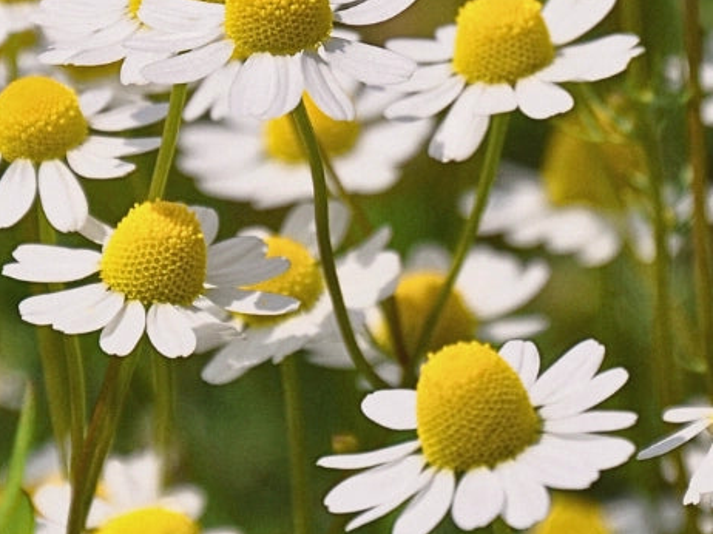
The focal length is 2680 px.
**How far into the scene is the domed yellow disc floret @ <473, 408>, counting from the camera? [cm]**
17.7 centimetres

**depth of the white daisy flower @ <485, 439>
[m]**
0.177 metres

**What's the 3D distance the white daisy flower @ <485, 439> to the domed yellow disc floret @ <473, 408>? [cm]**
0.2 centimetres

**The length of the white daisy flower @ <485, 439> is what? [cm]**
2.2 centimetres

